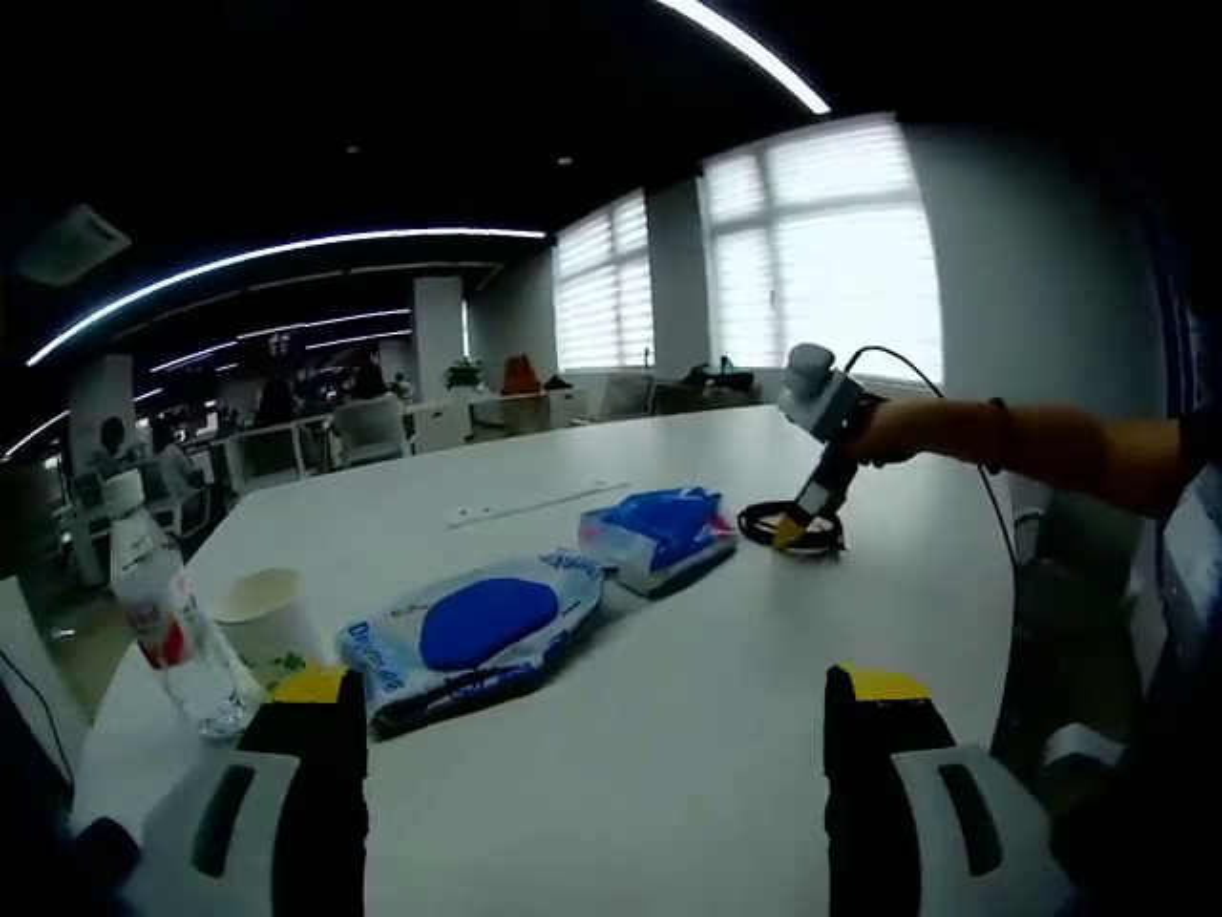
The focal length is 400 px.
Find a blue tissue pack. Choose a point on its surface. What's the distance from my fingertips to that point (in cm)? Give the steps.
Where the fingertips would meet: pixel (597, 639), depth ≈ 12.4 cm
Blue tissue pack: pixel (665, 528), depth ≈ 35.0 cm
Forward = object depth - fingertip depth = 35.0 - 12.4 = 22.6 cm
Right of the fingertips ≈ 5.5 cm
Down from the fingertips ≈ -1.2 cm
Distance = √(forward² + right² + down²) = √(22.6² + 5.5² + (-1.2)²) = 23.3 cm
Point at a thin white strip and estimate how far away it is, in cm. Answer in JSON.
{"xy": [535, 503], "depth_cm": 58.6}
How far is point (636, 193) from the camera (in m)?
3.256
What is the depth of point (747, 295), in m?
2.663
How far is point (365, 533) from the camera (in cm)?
49.0
